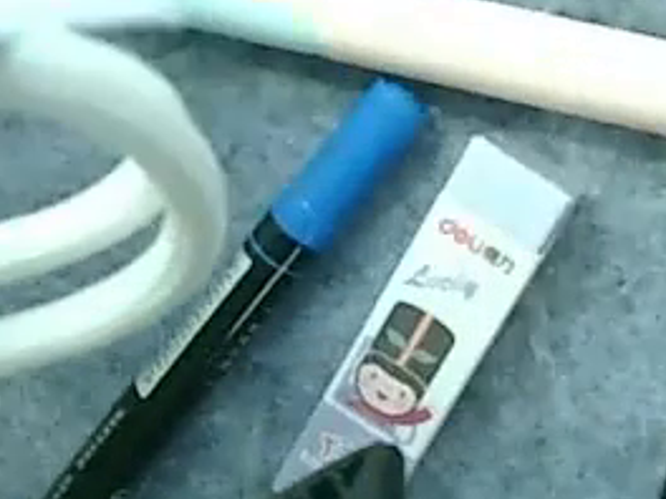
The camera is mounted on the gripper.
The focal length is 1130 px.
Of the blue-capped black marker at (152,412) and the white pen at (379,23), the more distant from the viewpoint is the blue-capped black marker.
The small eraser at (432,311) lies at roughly 157 mm from the camera.
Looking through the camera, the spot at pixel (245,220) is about 180 mm away.
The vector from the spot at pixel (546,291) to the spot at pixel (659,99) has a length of 34 mm.
